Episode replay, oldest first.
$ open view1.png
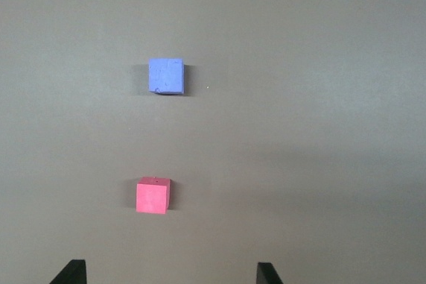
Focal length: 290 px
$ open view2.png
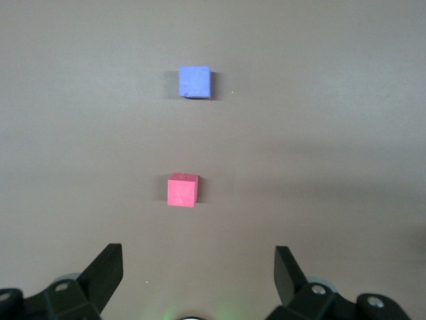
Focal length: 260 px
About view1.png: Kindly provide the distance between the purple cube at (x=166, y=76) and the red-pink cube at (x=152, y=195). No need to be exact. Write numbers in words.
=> two hundred thirty millimetres
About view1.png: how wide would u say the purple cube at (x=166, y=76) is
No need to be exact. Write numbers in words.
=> sixty-seven millimetres
